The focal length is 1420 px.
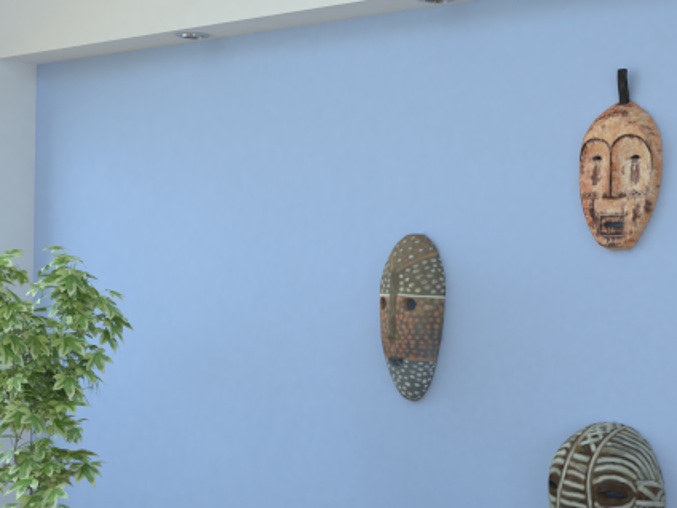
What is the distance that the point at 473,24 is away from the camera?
4.41 m

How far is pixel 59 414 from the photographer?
4146 mm

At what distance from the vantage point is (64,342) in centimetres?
418

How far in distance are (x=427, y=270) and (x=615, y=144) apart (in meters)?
0.79

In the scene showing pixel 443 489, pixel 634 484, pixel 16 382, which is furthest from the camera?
pixel 443 489

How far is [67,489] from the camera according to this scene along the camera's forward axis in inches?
235

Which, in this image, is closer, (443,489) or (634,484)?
(634,484)

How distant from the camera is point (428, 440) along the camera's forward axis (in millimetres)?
4503

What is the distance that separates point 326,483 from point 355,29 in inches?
60.7

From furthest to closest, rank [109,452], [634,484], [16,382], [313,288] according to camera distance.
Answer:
1. [109,452]
2. [313,288]
3. [16,382]
4. [634,484]

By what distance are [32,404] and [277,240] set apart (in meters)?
1.20

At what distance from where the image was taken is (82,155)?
5.92 m

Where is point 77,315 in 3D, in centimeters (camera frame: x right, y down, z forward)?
(-78, 19, 430)

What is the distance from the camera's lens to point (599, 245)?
4048 mm

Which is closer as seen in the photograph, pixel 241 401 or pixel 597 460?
pixel 597 460

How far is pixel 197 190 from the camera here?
17.6 feet

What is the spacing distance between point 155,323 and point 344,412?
1090 mm

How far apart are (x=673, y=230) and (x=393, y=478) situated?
1317 mm

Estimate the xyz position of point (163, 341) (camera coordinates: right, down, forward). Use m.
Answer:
(-0.68, 0.34, 5.51)

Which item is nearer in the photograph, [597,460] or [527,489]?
[597,460]

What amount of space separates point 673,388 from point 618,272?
14.6 inches

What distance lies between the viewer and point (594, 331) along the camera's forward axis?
4.05m

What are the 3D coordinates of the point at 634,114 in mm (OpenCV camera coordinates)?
(824, -388, 3927)
